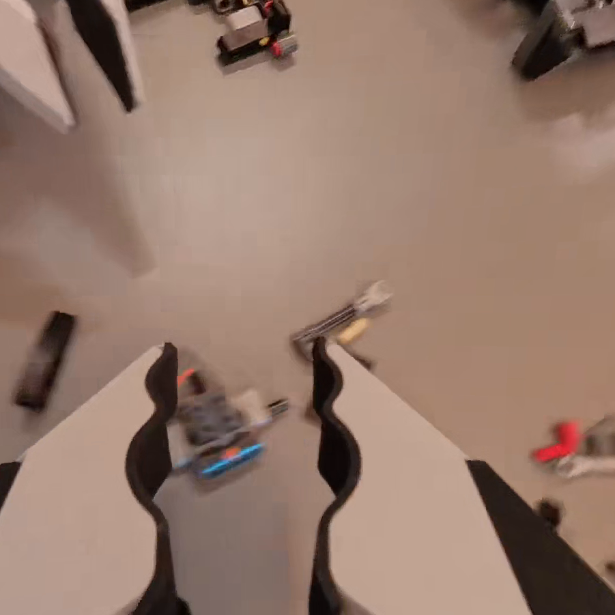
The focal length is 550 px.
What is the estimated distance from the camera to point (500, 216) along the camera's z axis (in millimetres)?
257

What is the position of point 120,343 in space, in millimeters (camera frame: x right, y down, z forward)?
(-73, 16, 207)

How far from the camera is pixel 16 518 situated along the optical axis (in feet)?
0.237

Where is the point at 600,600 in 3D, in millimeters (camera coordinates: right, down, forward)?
(37, 38, 69)

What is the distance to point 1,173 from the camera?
0.726 ft

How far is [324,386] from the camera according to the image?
126mm

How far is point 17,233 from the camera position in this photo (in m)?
0.214

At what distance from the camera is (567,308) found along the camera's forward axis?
0.813ft

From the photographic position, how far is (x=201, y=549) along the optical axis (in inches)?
7.31

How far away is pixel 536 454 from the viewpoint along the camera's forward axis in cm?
21.9

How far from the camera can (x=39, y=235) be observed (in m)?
0.215

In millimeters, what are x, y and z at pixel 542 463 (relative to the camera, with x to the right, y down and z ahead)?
(92, 65, 222)
